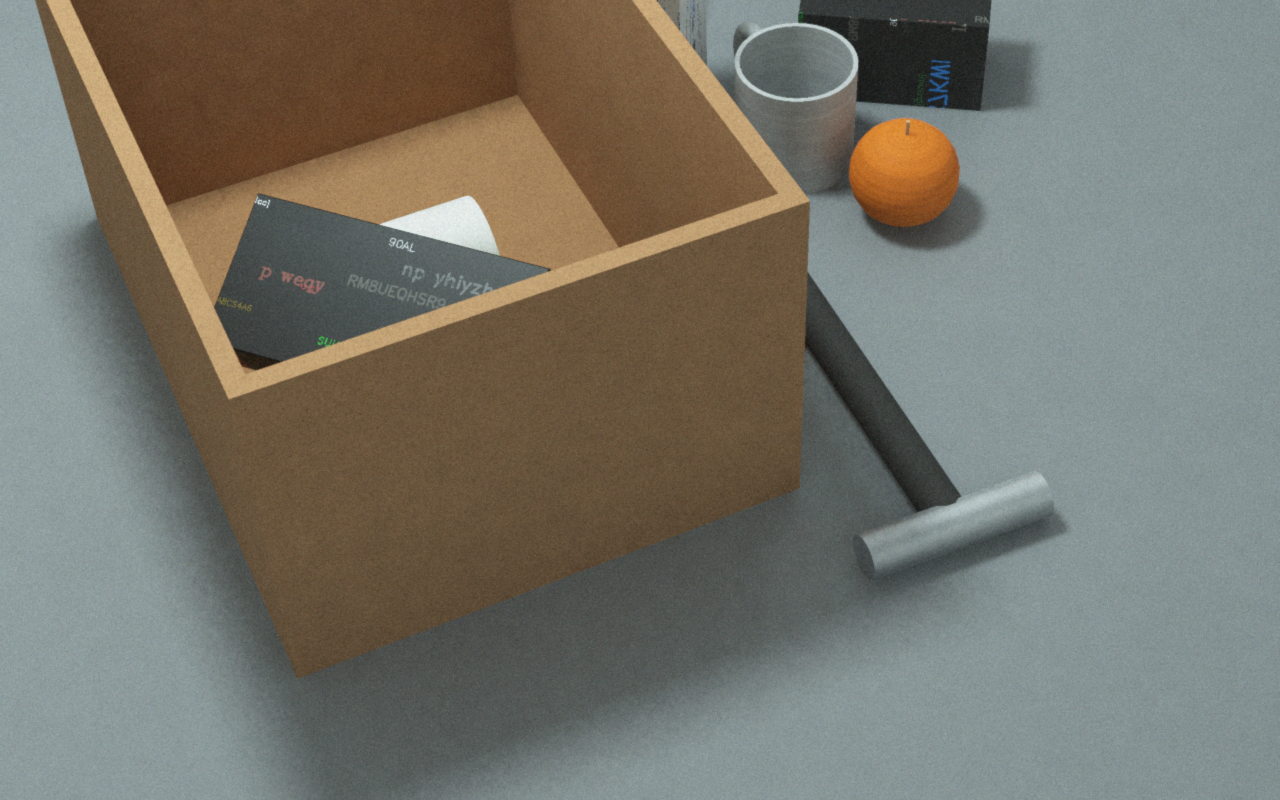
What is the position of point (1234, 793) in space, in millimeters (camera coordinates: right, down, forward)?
(299, 198, 1118)

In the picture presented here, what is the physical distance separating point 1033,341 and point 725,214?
31.3cm

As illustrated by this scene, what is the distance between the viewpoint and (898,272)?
4.517 ft

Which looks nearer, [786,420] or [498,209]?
[786,420]

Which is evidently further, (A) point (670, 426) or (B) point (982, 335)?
(B) point (982, 335)

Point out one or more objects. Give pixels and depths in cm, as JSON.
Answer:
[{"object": "mug", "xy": [799, 72], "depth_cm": 144.8}]

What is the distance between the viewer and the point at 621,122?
1.30 m

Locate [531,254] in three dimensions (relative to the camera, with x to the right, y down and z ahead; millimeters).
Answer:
(-68, -91, 1393)

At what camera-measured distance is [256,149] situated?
143.4cm

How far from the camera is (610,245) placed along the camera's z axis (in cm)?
139.6

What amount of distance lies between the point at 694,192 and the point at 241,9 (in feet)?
1.07

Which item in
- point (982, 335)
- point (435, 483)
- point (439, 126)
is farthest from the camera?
point (439, 126)

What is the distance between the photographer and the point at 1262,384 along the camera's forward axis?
1.30 metres

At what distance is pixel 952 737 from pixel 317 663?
33.5 centimetres

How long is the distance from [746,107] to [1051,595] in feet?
1.25

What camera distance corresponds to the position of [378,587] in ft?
3.81

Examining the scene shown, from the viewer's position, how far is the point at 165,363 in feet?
4.28

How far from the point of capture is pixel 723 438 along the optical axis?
1200mm
